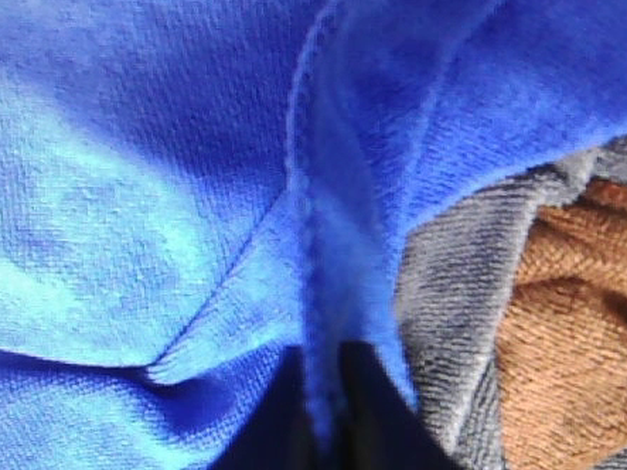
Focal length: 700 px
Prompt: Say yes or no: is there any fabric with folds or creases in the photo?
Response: Yes, there is fabric with visible folds.

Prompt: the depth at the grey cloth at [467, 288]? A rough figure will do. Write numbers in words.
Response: fifteen centimetres

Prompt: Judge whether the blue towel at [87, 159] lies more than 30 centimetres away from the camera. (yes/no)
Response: no

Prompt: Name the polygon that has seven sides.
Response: A heptagon

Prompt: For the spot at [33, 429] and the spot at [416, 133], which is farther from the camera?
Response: the spot at [33, 429]

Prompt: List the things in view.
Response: A blue cloth, a grey cloth, a brown cloth and the dark gripper tips are in view.

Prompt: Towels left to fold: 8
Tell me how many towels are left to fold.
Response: 8 towels

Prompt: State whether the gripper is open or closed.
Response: Nearly closed

